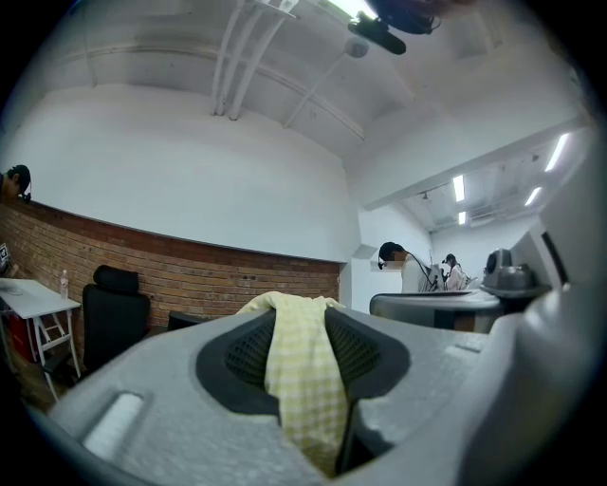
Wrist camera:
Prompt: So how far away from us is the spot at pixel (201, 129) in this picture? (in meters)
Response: Around 1.001 m.

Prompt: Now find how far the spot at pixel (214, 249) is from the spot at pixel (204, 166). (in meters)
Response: Looks like 0.719 m.

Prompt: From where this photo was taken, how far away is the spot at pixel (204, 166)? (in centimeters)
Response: Its depth is about 100.1 cm.

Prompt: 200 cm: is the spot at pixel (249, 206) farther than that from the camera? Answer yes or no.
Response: no

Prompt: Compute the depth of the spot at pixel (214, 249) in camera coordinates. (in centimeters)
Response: It's roughly 108.1 cm from the lens.

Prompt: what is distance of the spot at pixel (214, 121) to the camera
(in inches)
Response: Maybe 42.7 in.

